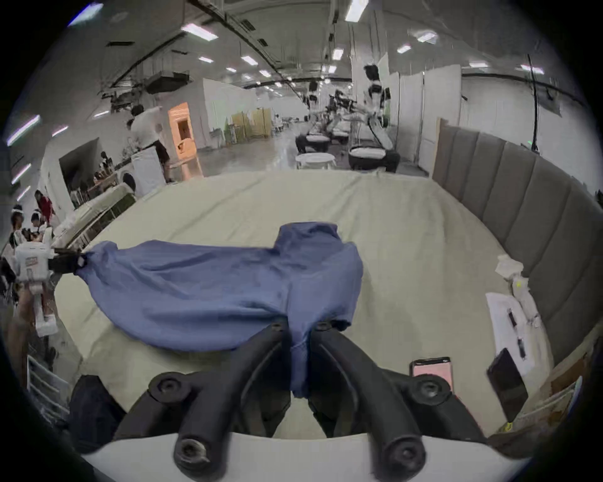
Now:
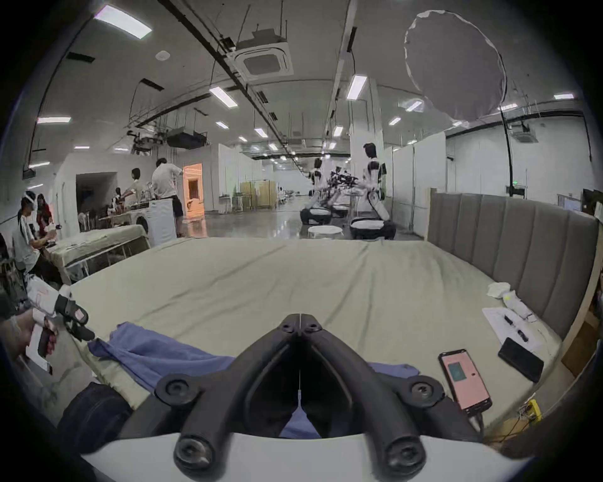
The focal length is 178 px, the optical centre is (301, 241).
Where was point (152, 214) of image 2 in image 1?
[136, 168]
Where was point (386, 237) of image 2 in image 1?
[387, 168]
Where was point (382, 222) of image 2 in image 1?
[383, 151]
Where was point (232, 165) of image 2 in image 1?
[221, 98]
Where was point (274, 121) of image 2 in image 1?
[264, 47]
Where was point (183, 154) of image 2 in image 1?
[166, 98]
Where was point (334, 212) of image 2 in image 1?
[334, 138]
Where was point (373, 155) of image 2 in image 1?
[375, 78]
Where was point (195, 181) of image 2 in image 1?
[185, 121]
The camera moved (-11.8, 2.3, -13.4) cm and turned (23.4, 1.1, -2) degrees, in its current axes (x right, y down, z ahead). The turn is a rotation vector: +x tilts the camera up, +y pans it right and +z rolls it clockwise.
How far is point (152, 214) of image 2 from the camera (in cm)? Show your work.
Match in image 1: (136, 168)
Lens distortion: too large to triangulate
Estimated depth ≈ 206.4 cm
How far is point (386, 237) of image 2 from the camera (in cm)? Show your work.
Match in image 1: (387, 168)
Lens distortion: too large to triangulate
Estimated depth ≈ 243.9 cm
